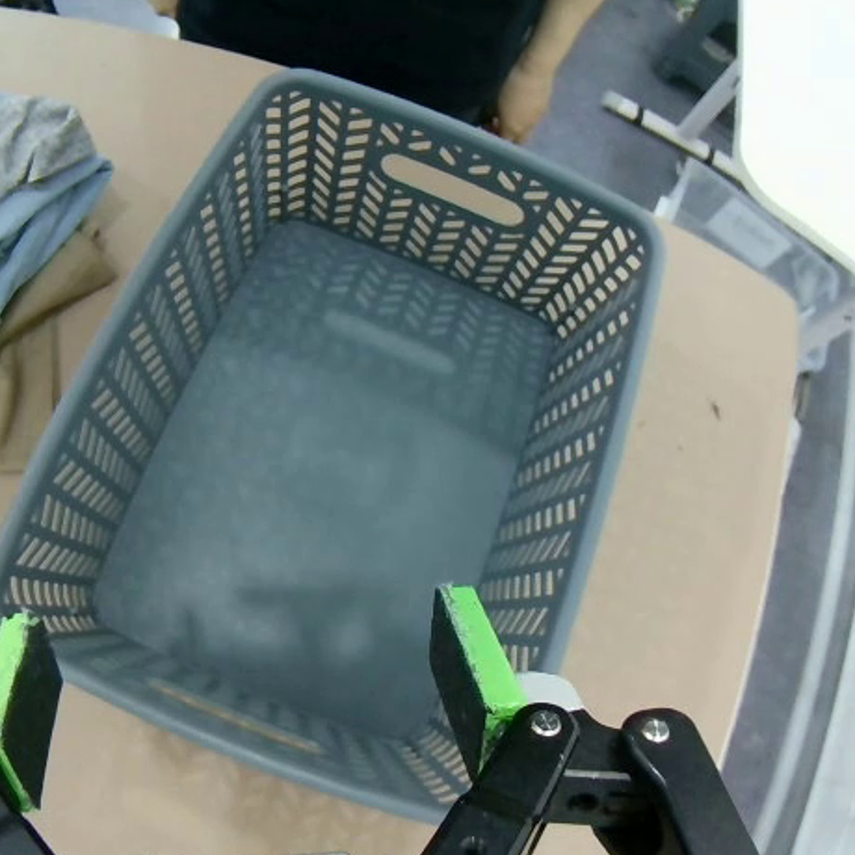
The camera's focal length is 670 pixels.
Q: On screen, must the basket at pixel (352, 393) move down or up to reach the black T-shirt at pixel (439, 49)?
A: Up
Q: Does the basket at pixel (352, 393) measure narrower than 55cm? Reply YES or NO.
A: YES
